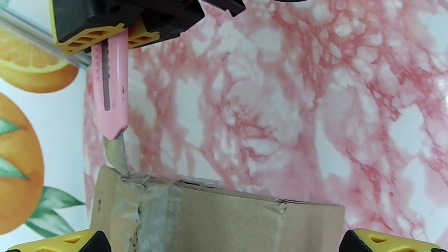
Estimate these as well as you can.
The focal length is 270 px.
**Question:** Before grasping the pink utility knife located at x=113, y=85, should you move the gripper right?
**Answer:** no

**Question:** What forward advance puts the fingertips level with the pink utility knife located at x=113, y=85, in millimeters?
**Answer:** roughly 70 millimeters

